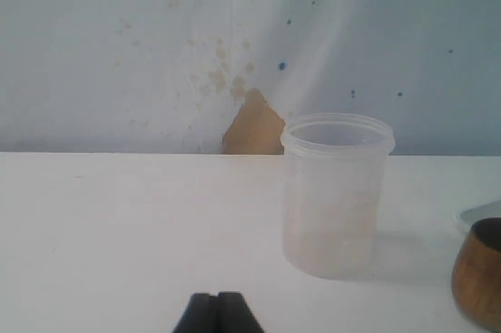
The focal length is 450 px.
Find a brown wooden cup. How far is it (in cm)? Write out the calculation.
Pixel: (479, 273)
Opposite edges: (476, 222), (476, 323)
Span in the image = 323 - 222 = 101 px
Physical span: about 8.4 cm
Depth = focal length * physical span / span in the image = 450 * 8.4 / 101 = 37.4 cm
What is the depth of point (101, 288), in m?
0.44
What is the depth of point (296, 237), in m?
0.45
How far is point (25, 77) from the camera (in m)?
0.75
